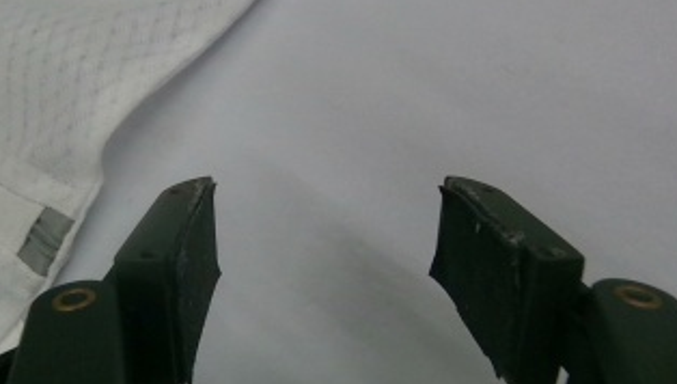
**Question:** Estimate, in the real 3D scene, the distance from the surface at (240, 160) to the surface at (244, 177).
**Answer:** 0.6 cm

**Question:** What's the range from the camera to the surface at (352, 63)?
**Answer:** 16.6 cm

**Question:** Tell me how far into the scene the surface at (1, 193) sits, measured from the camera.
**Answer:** 14.2 cm

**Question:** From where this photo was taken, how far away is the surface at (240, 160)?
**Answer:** 15.0 cm

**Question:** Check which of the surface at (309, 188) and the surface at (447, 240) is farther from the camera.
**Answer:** The surface at (309, 188)

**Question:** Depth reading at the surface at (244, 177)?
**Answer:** 14.8 cm

